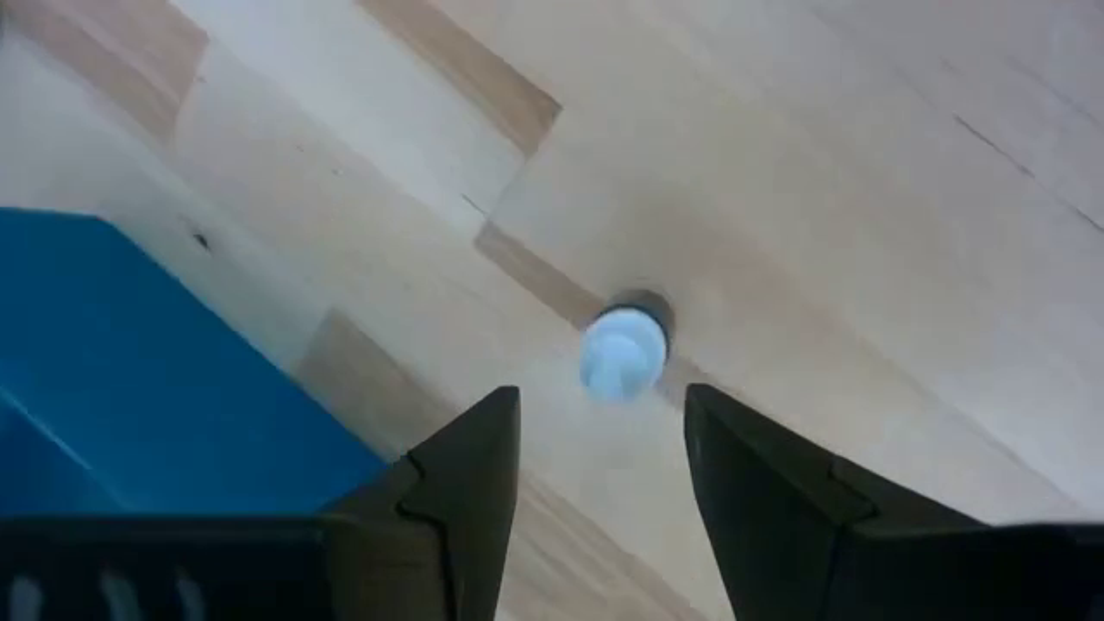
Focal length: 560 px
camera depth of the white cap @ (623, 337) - 11.9 centimetres.
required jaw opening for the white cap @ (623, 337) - 1.8 centimetres.
